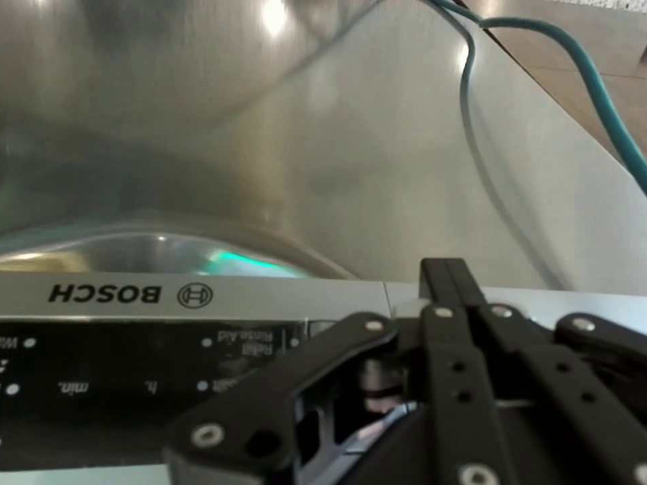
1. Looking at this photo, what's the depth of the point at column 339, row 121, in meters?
The camera is 0.371m from the point at column 339, row 121.
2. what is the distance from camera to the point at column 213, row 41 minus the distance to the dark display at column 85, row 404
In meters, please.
0.339m.
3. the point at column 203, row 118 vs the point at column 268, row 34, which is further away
The point at column 268, row 34 is deeper.
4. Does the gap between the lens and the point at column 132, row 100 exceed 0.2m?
Yes
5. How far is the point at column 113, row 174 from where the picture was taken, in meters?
Around 0.275m.
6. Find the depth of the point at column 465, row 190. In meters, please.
0.298m from the camera.
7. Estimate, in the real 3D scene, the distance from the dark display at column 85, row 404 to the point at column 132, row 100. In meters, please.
roughly 0.268m
